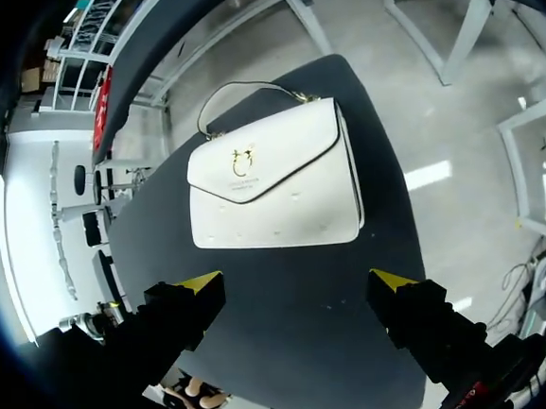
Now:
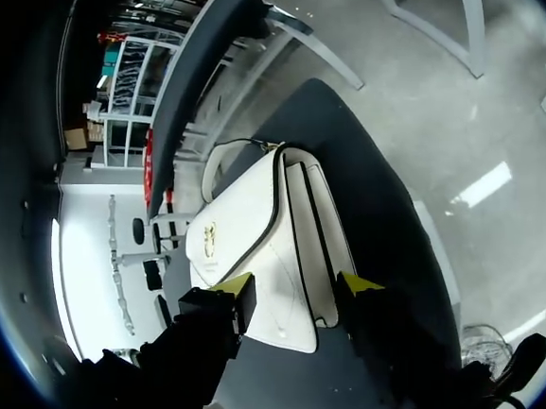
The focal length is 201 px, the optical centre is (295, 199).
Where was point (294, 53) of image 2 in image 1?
[273, 16]
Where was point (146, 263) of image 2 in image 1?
[85, 215]
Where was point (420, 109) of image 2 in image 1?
[382, 95]
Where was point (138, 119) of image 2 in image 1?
[95, 58]
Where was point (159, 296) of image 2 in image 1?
[100, 251]
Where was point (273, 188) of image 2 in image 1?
[336, 121]
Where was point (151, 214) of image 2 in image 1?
[98, 160]
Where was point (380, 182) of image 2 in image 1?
[380, 139]
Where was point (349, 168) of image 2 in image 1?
[360, 125]
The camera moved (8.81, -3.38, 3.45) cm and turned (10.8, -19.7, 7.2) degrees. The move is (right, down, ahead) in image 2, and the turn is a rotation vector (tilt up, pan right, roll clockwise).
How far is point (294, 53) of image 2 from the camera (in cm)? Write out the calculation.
Match in image 1: (273, 16)
Lens distortion: too large to triangulate
Depth: about 123.4 cm
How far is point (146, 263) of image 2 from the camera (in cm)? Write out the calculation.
Match in image 1: (85, 215)
Lens distortion: too large to triangulate
Depth: about 154.0 cm
